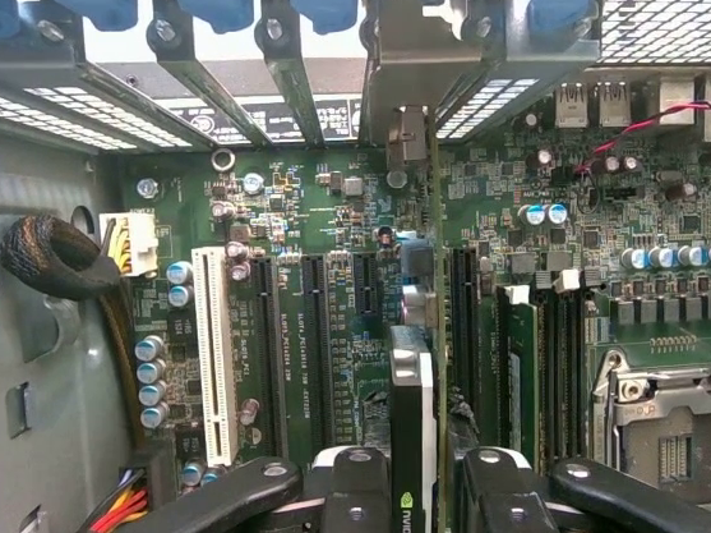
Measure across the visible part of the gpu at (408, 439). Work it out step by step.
True size ≈ 1.2 cm
Edges: (391, 440), (436, 439)
Apparent size = √((436 - 391)² + (440 - 439)²) = 45 px
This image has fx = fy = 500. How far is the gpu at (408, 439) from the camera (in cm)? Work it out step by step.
Distance from the camera = focal length · true size / apparent size = 500 · 1.2 / 45 = 13.3 cm
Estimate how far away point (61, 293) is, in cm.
14.4
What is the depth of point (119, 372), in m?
0.200
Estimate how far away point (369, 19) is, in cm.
9.8
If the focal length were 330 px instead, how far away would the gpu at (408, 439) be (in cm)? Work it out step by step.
Distance from the camera = focal length · true size / apparent size = 330 · 1.2 / 45 = 8.8 cm
